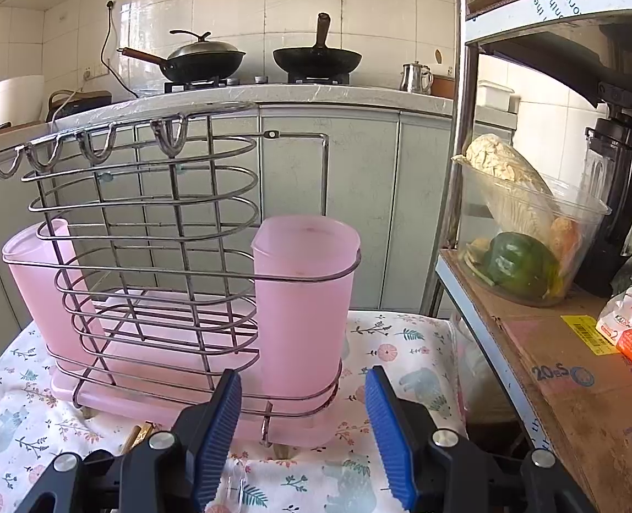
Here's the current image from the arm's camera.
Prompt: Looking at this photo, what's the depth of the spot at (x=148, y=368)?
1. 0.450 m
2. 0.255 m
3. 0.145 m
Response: 2. 0.255 m

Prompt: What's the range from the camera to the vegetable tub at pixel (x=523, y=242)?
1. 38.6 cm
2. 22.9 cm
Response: 1. 38.6 cm

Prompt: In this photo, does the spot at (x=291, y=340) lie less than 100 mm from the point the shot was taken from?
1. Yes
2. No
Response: 2. No

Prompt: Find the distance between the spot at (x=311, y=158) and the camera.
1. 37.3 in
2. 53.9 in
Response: 1. 37.3 in

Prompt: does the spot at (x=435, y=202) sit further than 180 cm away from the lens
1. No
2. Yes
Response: 1. No

